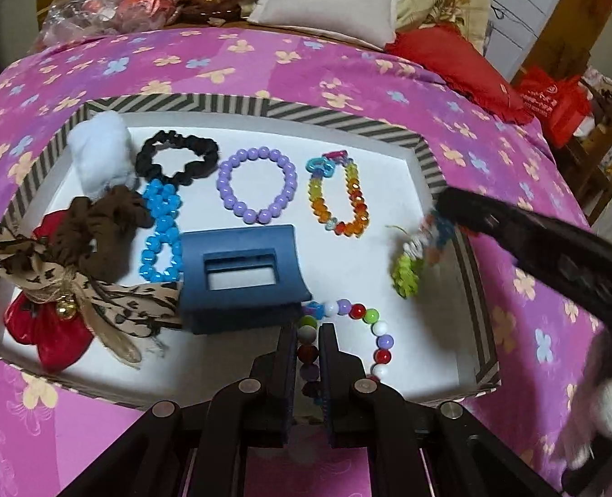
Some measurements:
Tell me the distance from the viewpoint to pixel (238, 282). 16.1 cm
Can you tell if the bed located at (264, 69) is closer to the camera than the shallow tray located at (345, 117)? no
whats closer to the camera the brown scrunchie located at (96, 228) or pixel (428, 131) the brown scrunchie located at (96, 228)
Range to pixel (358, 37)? 58.1 cm
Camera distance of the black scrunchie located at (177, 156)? 20.1 cm
